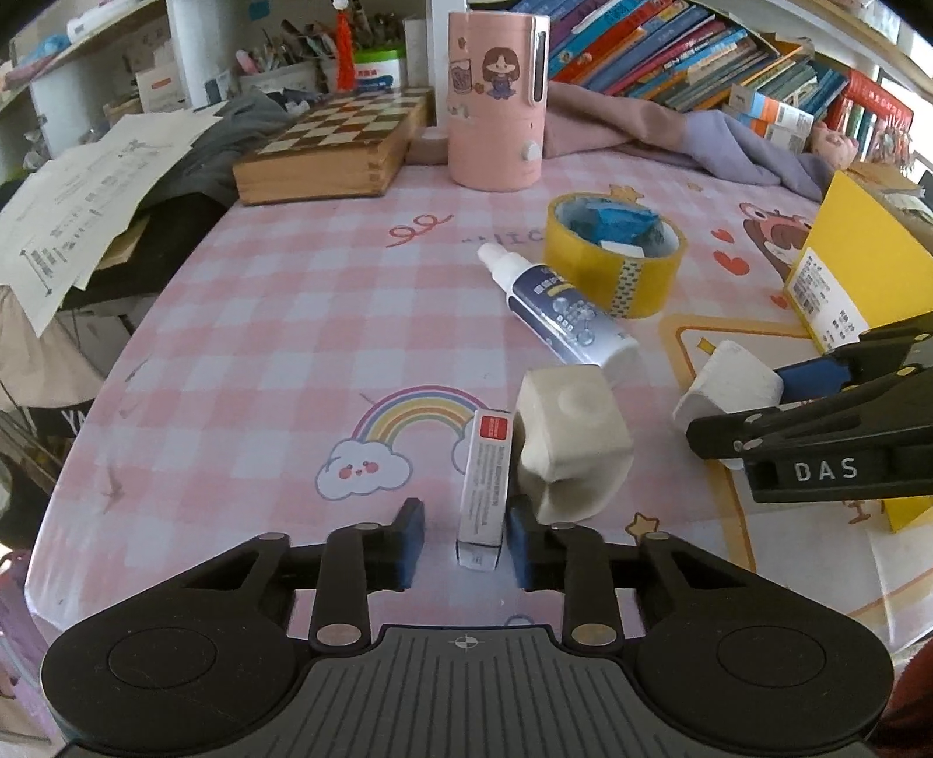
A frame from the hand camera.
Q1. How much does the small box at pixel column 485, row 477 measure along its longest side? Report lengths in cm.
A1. That's around 5.5 centimetres.

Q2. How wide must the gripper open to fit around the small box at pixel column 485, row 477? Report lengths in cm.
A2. roughly 1.4 centimetres

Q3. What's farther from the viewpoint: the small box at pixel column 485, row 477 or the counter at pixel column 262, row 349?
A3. I'd go with the counter.

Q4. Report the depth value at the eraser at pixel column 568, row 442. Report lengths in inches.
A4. It's about 5.4 inches away.

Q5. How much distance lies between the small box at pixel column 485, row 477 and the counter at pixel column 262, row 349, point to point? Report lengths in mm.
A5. About 168 millimetres, straight-line.

